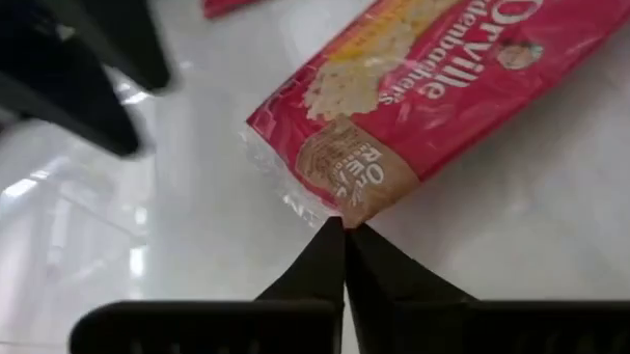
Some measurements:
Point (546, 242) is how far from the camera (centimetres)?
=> about 10.3 centimetres
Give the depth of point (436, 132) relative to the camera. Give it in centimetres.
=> about 10.5 centimetres
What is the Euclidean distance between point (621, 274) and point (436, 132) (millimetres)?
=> about 64 millimetres
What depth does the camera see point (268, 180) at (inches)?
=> about 6.8 inches
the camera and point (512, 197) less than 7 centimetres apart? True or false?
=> false
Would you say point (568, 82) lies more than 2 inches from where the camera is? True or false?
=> true
